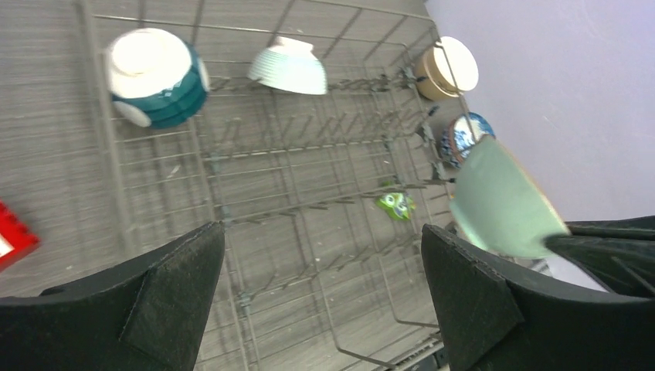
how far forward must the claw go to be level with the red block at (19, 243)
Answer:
Around 89 mm to go.
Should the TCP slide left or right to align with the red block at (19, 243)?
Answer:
Left for the red block at (19, 243).
